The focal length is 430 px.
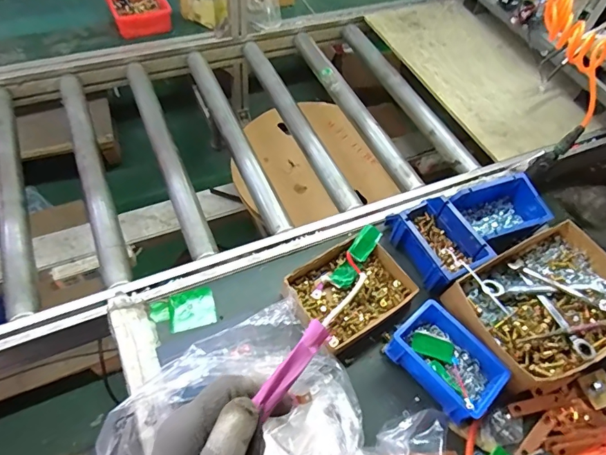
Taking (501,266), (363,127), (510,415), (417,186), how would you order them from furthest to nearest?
(363,127) > (417,186) > (501,266) > (510,415)

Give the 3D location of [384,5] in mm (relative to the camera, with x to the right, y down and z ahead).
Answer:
(249, -675, 1320)

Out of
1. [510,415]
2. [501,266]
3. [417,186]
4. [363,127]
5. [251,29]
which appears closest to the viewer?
[510,415]

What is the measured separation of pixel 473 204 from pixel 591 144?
1.524ft

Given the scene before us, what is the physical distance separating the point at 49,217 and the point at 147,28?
739 mm

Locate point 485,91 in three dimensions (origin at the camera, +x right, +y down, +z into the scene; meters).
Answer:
(0.462, -0.344, 1.096)

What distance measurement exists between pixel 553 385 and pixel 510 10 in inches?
40.87

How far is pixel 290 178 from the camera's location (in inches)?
42.67

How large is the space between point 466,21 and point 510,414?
108.6 cm

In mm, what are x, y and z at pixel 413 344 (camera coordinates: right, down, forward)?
(162, 172, 634)

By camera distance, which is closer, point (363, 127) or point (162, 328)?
point (162, 328)

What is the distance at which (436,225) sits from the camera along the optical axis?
777 mm

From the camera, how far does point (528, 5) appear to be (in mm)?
1130

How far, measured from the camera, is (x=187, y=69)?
112.0 cm

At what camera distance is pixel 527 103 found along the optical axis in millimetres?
1081

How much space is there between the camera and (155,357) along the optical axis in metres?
0.61

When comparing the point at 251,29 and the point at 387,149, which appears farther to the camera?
the point at 251,29

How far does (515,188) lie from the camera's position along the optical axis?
0.81m

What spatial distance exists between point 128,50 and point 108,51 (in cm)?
4.5

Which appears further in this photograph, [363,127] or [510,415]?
[363,127]

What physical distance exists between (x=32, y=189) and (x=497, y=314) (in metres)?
1.62

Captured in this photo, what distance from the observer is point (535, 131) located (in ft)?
3.38

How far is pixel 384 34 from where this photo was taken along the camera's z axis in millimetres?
1191
